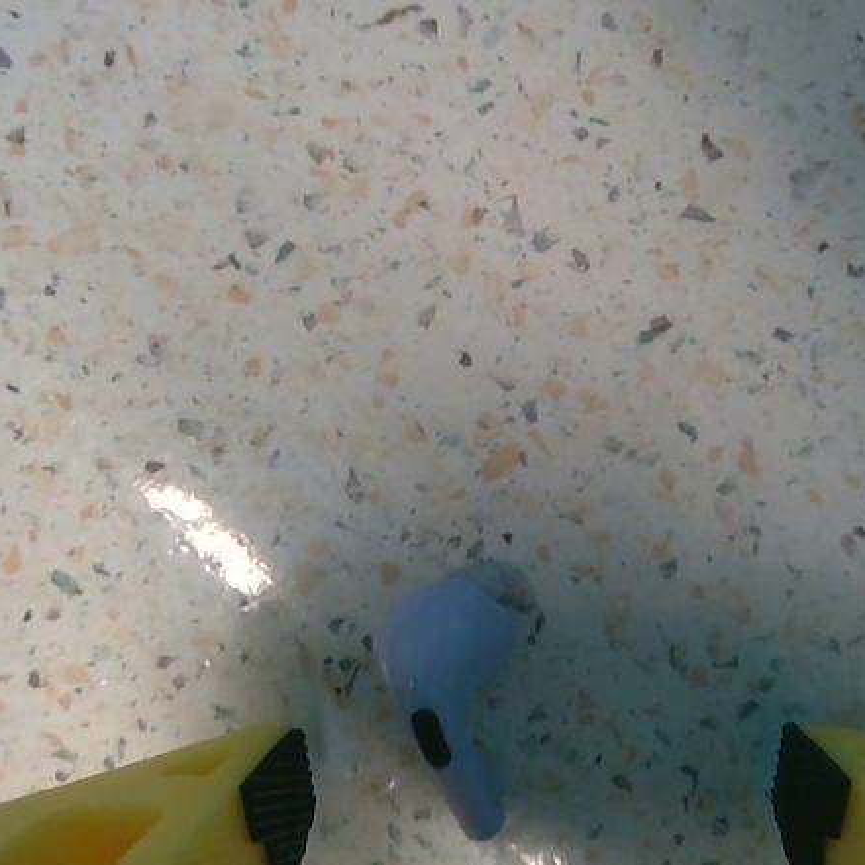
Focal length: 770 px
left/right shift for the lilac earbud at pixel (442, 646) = Left 12mm.
